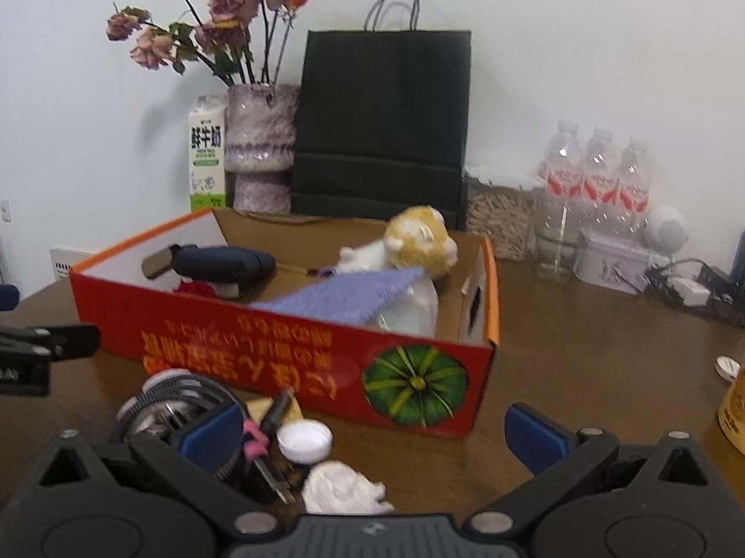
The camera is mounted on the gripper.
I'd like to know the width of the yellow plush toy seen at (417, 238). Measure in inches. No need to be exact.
2
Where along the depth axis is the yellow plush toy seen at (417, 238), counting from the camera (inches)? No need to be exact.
13
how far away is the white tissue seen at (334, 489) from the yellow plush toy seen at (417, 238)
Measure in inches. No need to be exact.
8
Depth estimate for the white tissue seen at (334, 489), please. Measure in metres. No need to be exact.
0.18
